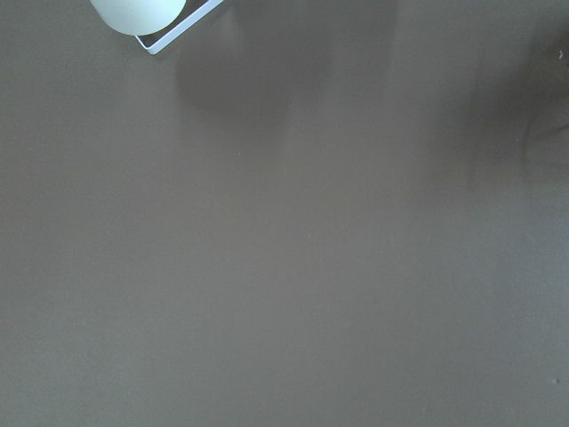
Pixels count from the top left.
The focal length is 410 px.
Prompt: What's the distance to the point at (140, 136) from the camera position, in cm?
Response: 39.9

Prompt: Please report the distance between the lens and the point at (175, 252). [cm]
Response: 39.9

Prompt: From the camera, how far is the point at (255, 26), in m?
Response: 0.392

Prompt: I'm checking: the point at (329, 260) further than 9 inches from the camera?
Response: Yes.

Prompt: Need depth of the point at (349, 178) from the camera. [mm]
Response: 389

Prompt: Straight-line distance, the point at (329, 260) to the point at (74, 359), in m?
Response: 0.268

